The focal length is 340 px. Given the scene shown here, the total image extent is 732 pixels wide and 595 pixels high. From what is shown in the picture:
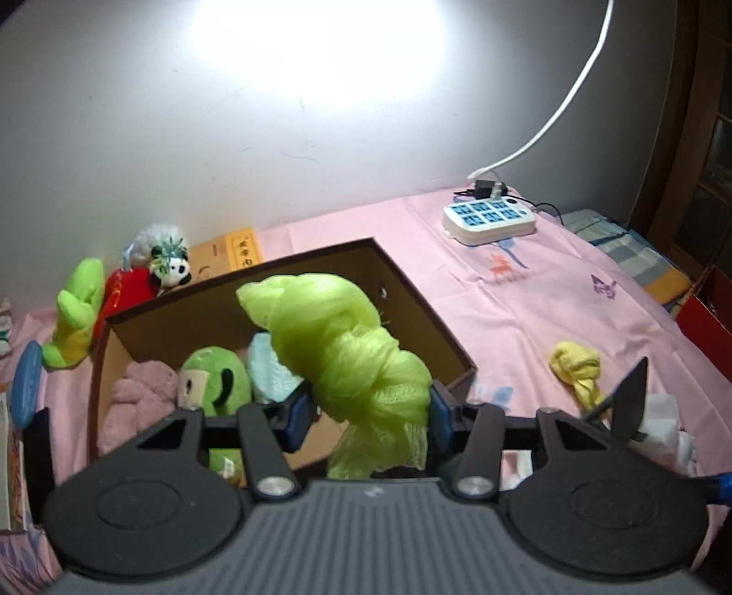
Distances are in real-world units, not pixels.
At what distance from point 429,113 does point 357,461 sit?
644 millimetres

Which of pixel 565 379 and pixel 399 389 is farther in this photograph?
pixel 565 379

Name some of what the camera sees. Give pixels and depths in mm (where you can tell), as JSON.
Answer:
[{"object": "open brown cardboard box", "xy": [438, 333], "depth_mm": 298}, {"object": "power strip", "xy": [489, 219], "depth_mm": 570}, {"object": "green plush", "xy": [212, 380], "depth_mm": 279}, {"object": "knotted lime-green mesh cloth", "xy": [347, 352]}, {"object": "pale blue cloth", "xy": [268, 366], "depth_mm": 351}]

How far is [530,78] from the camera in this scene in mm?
613

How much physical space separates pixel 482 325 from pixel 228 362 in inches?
12.19

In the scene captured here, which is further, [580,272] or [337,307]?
[580,272]

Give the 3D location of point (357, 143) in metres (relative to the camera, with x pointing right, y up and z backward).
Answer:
(-0.036, 0.292, -0.571)

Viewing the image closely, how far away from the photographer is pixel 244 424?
84mm

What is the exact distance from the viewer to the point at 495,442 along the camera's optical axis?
0.07 metres

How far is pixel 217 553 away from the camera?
0.04 m

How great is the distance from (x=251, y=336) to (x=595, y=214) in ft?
3.63

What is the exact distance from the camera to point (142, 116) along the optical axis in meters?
0.37

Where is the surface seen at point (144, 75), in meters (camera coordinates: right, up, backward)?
(-0.345, 0.338, -0.327)

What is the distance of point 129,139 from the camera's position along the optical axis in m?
0.38

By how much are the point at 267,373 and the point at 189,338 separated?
0.11m

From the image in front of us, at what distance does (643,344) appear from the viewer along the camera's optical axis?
39.4cm

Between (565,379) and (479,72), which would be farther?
(479,72)

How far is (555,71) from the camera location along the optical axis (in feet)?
2.03
